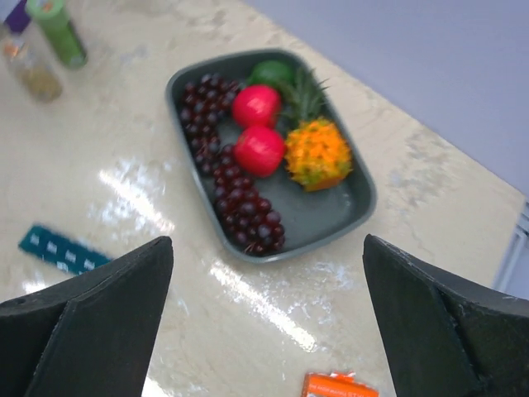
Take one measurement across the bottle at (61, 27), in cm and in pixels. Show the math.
True span ≈ 4.6 cm
Edges: (47, 38), (71, 21)
Span in the image = √((71 - 47)² + (38 - 21)²) = 29 px
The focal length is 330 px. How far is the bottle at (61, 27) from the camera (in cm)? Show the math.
Distance = focal length · true span / span in the image = 330 · 4.6 / 29 = 52.3 cm
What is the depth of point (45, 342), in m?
0.064
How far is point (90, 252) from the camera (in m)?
0.448
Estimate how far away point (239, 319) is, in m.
0.469
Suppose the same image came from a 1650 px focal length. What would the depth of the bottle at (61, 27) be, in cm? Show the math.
Distance = focal length · true span / span in the image = 1650 · 4.6 / 29 = 261.7 cm
